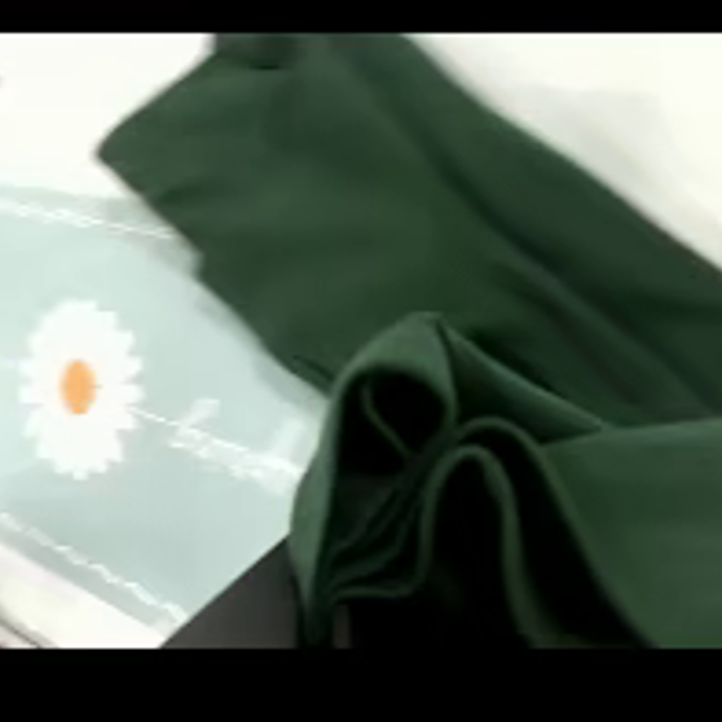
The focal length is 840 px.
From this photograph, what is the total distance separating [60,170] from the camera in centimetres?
58.7

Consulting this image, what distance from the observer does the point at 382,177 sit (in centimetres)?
44.3

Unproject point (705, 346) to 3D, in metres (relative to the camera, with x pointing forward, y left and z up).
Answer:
(0.364, -0.145, 0.006)

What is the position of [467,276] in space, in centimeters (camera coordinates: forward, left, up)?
(41.7, -5.2, 4.1)

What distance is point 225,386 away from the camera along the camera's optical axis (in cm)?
50.4

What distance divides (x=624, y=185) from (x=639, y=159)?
0.012 metres

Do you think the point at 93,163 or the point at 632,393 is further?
the point at 93,163

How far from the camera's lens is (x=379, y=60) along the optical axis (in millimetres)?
444

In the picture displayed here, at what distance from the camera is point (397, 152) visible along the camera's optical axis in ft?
1.438

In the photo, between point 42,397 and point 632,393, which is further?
point 42,397

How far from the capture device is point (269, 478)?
1.591 ft

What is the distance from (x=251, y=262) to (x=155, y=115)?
0.408 ft

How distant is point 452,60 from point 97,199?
26.8cm

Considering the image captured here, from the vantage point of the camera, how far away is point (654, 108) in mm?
376

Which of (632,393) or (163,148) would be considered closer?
(632,393)

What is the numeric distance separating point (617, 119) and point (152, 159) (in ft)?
0.921

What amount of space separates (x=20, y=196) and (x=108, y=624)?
0.317m

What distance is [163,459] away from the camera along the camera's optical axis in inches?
20.96

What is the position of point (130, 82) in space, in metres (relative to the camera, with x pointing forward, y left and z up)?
(0.550, 0.152, 0.183)

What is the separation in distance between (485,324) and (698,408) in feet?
0.333

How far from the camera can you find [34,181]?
60.3 cm
